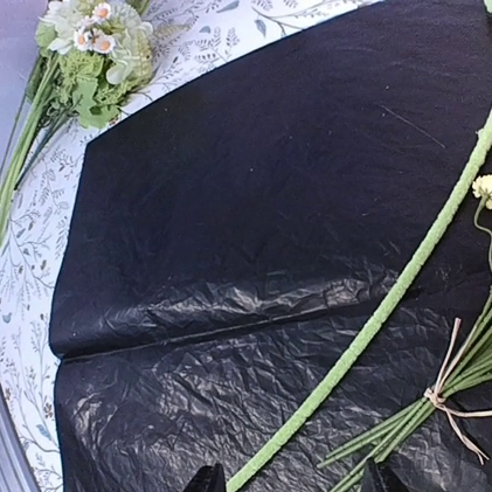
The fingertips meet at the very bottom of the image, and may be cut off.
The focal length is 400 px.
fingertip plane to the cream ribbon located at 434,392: 7 centimeters
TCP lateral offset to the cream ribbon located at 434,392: 7 centimeters to the right
